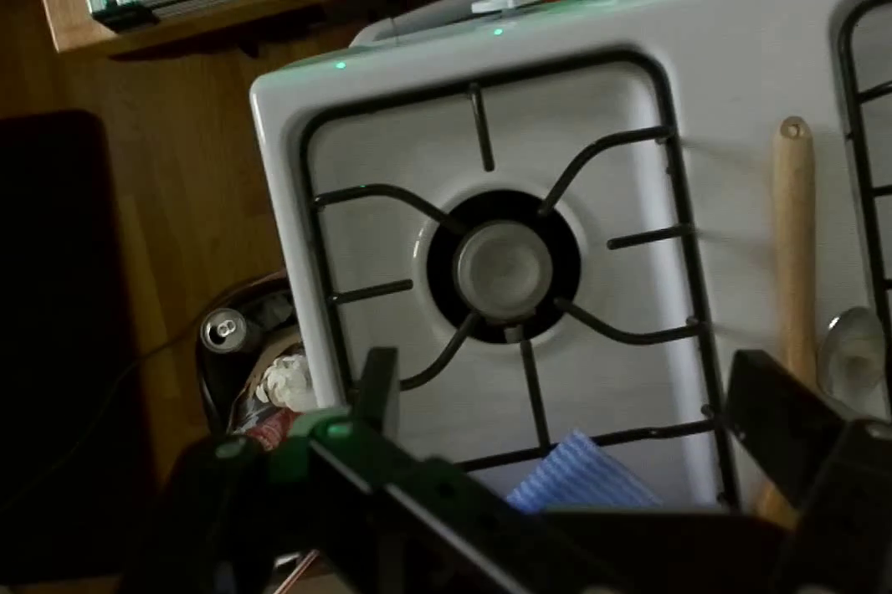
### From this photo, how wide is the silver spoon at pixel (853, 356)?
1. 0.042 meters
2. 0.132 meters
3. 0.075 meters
1

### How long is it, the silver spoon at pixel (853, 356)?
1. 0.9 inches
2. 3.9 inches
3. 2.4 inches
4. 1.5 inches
3

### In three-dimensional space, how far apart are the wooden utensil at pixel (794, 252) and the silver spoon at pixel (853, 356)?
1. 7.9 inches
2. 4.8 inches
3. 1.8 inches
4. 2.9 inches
4

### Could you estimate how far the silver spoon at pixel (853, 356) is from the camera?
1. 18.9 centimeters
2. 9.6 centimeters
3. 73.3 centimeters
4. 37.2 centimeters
4

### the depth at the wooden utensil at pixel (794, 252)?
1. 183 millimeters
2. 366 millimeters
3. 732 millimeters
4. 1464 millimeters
2

